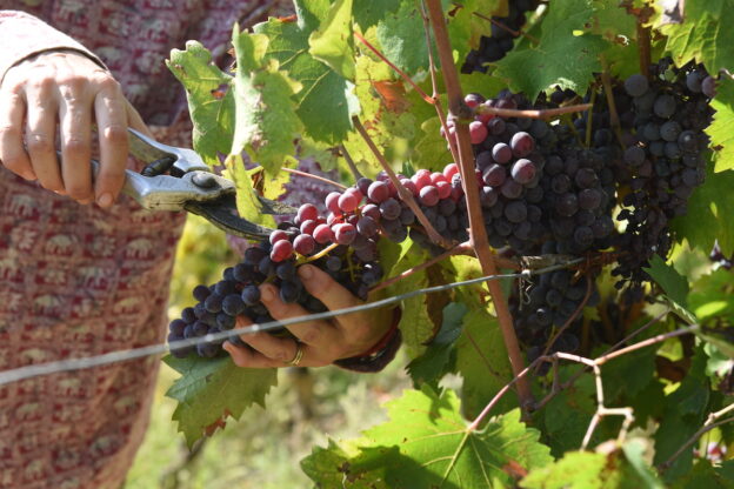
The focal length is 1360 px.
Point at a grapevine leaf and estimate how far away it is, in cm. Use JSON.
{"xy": [262, 105], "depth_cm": 91.7}
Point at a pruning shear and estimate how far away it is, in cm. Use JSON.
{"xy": [188, 187], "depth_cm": 102.1}
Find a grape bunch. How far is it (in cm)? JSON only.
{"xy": [660, 160], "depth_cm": 99.2}
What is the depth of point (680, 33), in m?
0.935
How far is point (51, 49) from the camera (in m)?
1.102
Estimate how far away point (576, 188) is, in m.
0.975
